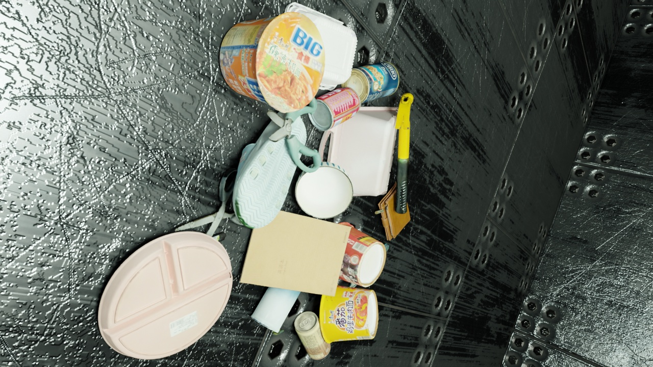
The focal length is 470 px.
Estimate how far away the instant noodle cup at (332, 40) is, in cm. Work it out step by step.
Edges: (294, 2), (333, 89)
Real span parallel to the image plane ≈ 17.8 cm
Span in the image = √((333 − 294)² + (89 − 2)²) = 95 px
Distance from the camera = focal length × real span / span in the image = 470 × 17.8 / 95 = 88.1 cm
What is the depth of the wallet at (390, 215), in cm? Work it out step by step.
Edges: (396, 183), (388, 240)
Real span parallel to the image plane ≈ 15.3 cm
Span in the image = √((396 − 388)² + (240 − 183)²) = 58 px
Distance from the camera = focal length × real span / span in the image = 470 × 15.3 / 58 = 124.0 cm
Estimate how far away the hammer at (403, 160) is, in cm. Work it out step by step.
Edges: (405, 93), (399, 213)
Real span parallel to the image plane ≈ 29.4 cm
Span in the image = √((405 − 399)² + (213 − 93)²) = 120 px
Distance from the camera = focal length × real span / span in the image = 470 × 29.4 / 120 = 115.2 cm
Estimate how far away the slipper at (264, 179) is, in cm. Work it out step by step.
Edges: (297, 117), (259, 228)
Real span parallel to the image plane ≈ 20.9 cm
Span in the image = √((297 − 259)² + (228 − 117)²) = 117 px
Distance from the camera = focal length × real span / span in the image = 470 × 20.9 / 117 = 84.0 cm
